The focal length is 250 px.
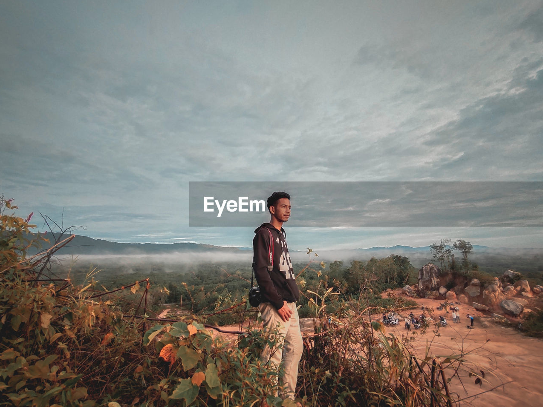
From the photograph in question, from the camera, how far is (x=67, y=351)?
1527 mm

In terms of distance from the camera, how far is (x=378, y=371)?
2088 millimetres

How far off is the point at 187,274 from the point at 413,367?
10204 mm

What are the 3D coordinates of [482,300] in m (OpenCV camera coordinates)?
(8.31, 3.86, 9.91)

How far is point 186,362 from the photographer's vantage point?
1.29m

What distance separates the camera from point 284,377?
2.28 metres

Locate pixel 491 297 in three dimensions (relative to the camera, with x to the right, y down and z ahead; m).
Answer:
(8.34, 3.59, 9.52)

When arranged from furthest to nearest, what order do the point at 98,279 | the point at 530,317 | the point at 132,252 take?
1. the point at 132,252
2. the point at 530,317
3. the point at 98,279

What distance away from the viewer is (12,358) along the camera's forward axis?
1.26 meters

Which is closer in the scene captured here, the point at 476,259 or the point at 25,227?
the point at 25,227

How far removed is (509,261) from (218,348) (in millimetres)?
15373

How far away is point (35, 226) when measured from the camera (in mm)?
1737

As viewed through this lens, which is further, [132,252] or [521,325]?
[132,252]

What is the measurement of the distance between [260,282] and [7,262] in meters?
1.86

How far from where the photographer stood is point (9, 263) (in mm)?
1634

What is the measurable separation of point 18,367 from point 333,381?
2.32 m

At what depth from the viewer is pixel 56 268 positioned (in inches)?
83.2

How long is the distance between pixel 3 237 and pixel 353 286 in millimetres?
11302

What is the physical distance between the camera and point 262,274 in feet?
8.06

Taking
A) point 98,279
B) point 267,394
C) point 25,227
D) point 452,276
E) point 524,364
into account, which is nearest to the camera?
point 267,394

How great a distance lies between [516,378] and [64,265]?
7.18 m

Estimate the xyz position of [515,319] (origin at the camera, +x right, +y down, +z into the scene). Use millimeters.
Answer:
(7983, 3827, 8233)

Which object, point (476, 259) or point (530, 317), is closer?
point (530, 317)
